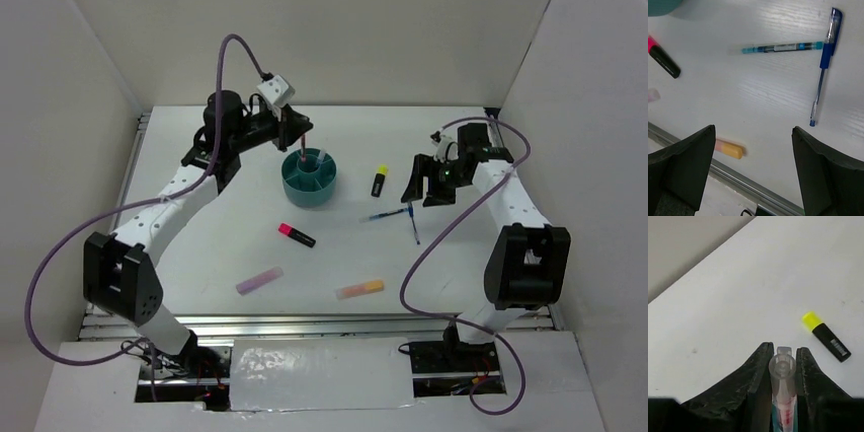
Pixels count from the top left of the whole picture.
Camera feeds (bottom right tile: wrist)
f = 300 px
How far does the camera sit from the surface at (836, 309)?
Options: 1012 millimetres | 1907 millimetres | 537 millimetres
537 millimetres
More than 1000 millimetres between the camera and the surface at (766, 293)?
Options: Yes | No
No
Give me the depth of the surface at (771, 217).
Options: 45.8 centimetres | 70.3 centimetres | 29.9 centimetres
70.3 centimetres
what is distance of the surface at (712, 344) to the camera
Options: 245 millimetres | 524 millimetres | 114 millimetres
524 millimetres
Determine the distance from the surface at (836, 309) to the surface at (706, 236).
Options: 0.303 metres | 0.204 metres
0.303 metres
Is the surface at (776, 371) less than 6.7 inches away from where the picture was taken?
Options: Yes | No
Yes
